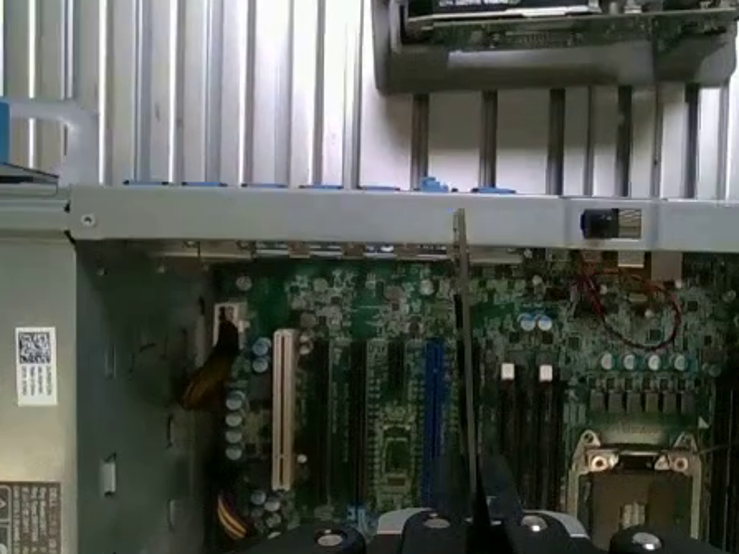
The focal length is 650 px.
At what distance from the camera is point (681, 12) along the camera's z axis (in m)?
0.287

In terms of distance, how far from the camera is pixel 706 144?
1.226ft

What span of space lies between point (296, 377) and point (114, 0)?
9.34 inches

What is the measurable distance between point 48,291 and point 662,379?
1.006ft

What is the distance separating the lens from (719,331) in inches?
13.93

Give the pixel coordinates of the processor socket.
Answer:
[632, 475]

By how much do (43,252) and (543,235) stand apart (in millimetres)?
162

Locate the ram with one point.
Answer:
(465, 371)

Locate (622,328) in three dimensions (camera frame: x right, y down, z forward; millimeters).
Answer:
(143, 29, 357)

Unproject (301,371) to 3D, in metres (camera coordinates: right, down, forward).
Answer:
(-0.037, 0.052, 0.364)

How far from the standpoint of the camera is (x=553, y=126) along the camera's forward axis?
0.378m

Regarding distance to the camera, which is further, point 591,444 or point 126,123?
point 126,123

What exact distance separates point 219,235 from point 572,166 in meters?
0.241

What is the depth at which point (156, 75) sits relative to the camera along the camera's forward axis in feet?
1.256

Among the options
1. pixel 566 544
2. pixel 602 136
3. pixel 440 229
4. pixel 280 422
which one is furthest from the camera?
pixel 602 136

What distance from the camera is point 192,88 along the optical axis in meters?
0.383

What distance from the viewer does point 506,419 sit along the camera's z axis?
0.357 m

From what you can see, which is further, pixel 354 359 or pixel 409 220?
pixel 354 359

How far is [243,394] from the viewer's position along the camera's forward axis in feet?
1.198
